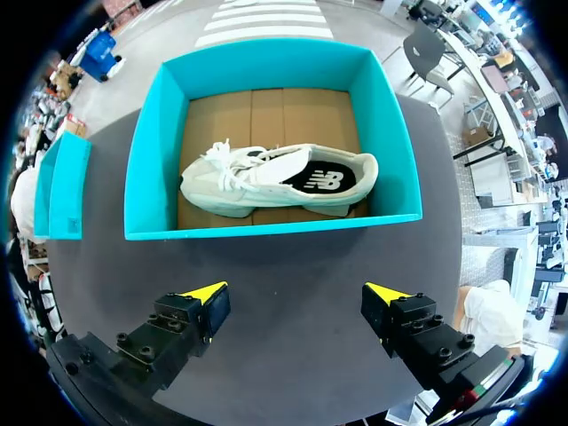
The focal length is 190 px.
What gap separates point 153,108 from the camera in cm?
18.6

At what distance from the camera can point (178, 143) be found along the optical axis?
28.5cm

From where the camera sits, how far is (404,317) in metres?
0.06

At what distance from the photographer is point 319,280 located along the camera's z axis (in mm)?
316

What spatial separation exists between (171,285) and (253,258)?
183mm

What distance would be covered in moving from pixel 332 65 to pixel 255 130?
195mm

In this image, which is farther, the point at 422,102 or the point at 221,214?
the point at 422,102

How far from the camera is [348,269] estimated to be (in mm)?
322

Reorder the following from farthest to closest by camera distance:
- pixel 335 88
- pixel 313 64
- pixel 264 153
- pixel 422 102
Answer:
pixel 422 102
pixel 335 88
pixel 313 64
pixel 264 153

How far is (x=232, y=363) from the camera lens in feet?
0.95

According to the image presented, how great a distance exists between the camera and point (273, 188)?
20.2 cm

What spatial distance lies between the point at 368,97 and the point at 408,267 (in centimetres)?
34.4

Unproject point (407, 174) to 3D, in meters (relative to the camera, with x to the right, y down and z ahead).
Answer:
(0.145, -0.057, 0.208)

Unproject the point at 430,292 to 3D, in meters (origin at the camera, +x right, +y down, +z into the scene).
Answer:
(0.322, 0.178, 0.338)

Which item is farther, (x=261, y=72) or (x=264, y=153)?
(x=261, y=72)

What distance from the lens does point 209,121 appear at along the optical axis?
0.31m

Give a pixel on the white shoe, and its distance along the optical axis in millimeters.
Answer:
[275, 182], 204 millimeters

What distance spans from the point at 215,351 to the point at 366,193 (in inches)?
16.11
